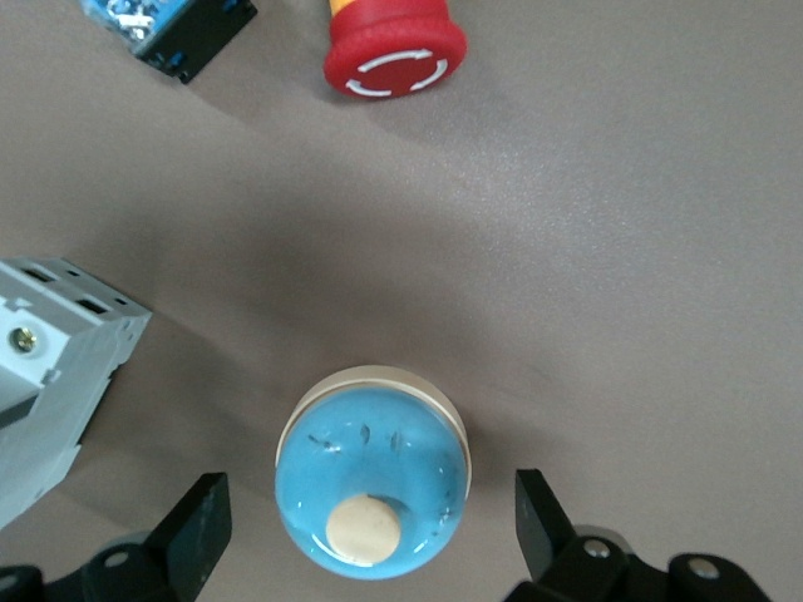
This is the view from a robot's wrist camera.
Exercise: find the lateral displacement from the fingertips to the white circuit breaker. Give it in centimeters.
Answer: 7.5 cm left.
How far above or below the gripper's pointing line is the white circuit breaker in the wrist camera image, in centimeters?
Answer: 5.7 cm up.
